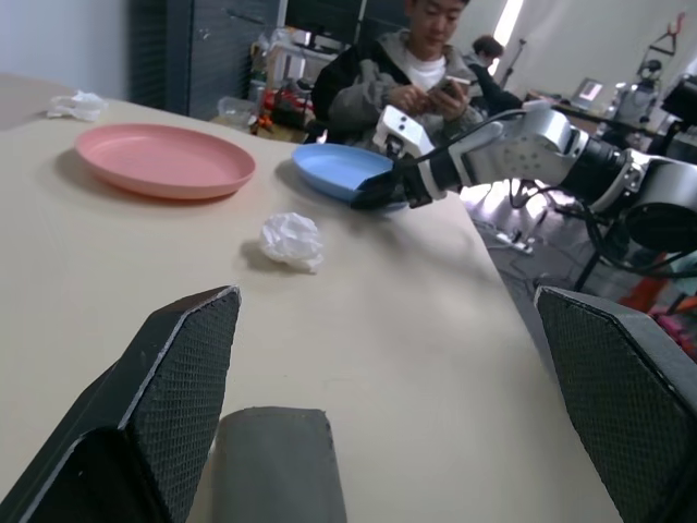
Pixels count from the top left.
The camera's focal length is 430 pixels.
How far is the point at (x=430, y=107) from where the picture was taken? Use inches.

Approx. 36.2 inches

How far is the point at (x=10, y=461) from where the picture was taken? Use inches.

Approx. 7.3 inches

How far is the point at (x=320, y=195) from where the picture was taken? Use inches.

Approx. 21.7 inches

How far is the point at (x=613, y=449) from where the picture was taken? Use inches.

Approx. 2.8 inches

